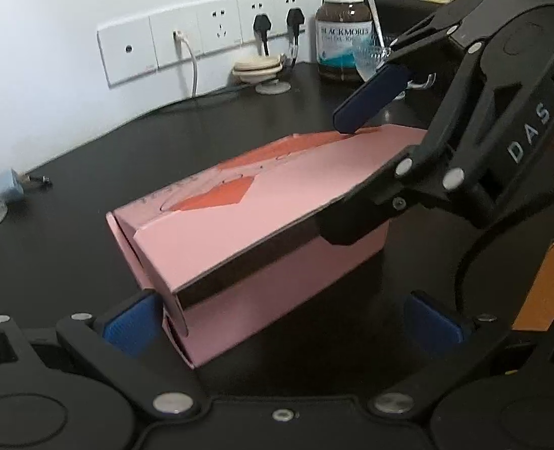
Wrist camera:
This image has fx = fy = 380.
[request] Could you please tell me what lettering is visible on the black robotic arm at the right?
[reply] White letters reading "DAS"
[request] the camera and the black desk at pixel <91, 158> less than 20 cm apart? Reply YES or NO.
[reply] NO
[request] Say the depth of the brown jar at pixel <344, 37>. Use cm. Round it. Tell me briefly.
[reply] Close to 54 cm.
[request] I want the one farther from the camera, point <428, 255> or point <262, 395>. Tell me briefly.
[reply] It would be point <428, 255>.
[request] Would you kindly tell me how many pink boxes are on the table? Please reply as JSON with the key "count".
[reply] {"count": 1}
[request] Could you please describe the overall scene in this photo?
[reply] A pink cardboard box with red-orange markings sits tilted on a dark tabletop, with a black robotic arm's gripper holding its upper part. Another gripper with blue pads is visible along the bottom edge. In the background are white wall sockets with plugs and cables, along with a brown jar and other small items.
